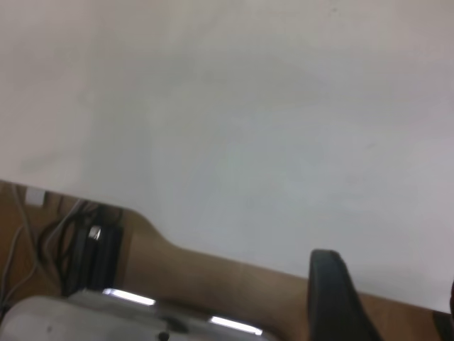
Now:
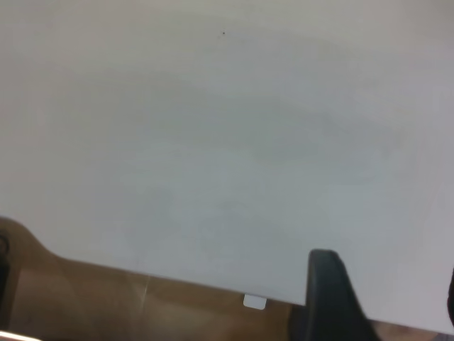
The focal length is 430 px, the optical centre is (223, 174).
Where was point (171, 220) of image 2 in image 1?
[280, 213]
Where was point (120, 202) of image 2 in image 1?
[230, 195]
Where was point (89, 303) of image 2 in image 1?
[195, 265]
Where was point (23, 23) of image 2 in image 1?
[131, 18]
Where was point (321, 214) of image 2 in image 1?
[446, 208]
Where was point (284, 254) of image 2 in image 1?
[403, 251]
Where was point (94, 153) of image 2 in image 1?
[204, 147]
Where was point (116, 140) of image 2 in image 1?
[224, 132]
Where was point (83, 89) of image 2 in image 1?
[190, 82]
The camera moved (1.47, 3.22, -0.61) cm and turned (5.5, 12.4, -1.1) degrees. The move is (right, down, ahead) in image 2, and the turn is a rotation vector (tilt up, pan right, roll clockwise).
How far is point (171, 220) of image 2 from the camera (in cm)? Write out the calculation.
In image 1: (280, 213)
Lens distortion: small
With the camera's turn undone = (280, 213) rotated by (-5.5, -12.4, 1.1) degrees = (185, 255)
Parallax in y = 255 − 220 = 35 px
Pixels from centre = 255 − 174 = 81 px
Depth = (focal length × move down − pixels from centre × move ahead) ÷ parallax = (430 × 3.22 − 81 × (-0.61)) ÷ 35 = (1384.6 − (-49.41)) ÷ 35 = 1434.01 ÷ 35 = 41.0 cm
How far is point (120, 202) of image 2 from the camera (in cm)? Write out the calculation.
In image 1: (230, 195)
Lens distortion: small
With the camera's turn undone = (230, 195) rotated by (-5.5, -12.4, 1.1) degrees = (134, 237)
Parallax in y = 237 − 202 = 35 px
Pixels from centre = 237 − 174 = 63 px
Depth = (focal length × move down − pixels from centre × move ahead) ÷ parallax = (430 × 3.22 − 63 × (-0.61)) ÷ 35 = (1384.6 − (-38.43)) ÷ 35 = 1423.03 ÷ 35 = 40.7 cm
